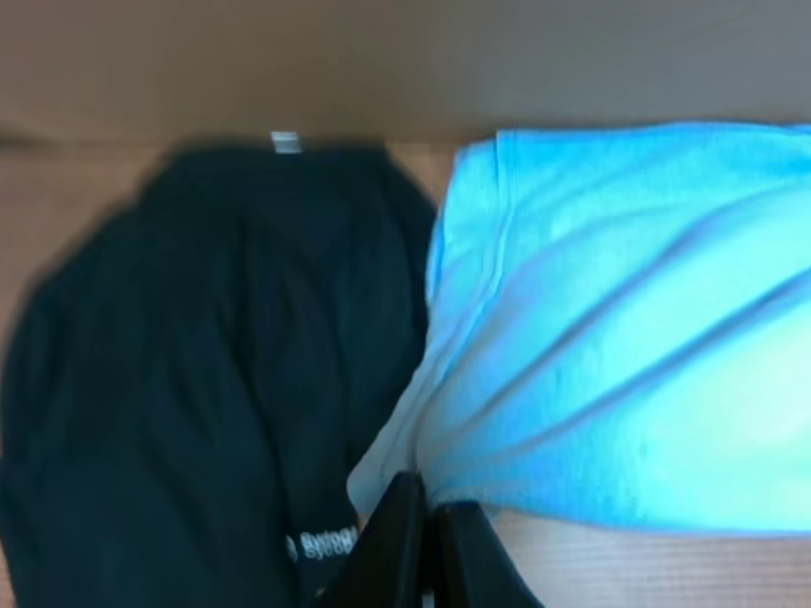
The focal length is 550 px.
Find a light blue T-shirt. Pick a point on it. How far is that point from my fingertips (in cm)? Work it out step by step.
Where the fingertips would meet: at (427, 500), depth ≈ 9.5 cm
Light blue T-shirt: at (695, 370), depth ≈ 39.2 cm
Forward = object depth - fingertip depth = 39.2 - 9.5 = 29.7 cm
Right of the fingertips ≈ 18.9 cm
Down from the fingertips ≈ 1.3 cm
Straight-line distance = sqrt(forward^2 + right^2 + down^2) = sqrt(29.7^2 + 18.9^2 + 1.3^2) = 35.2 cm
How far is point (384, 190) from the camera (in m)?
0.474
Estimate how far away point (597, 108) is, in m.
0.425
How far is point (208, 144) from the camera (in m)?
0.513
